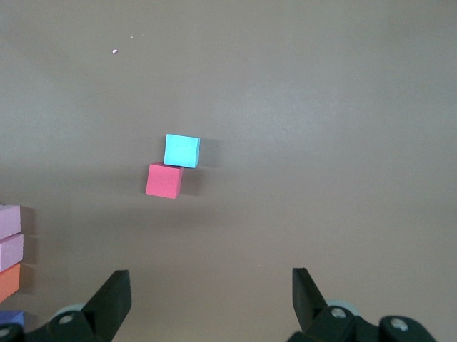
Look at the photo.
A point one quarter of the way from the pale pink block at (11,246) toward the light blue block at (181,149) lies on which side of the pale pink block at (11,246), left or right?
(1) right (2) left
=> (1) right
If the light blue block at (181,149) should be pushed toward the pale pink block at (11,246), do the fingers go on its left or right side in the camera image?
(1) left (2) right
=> (2) right
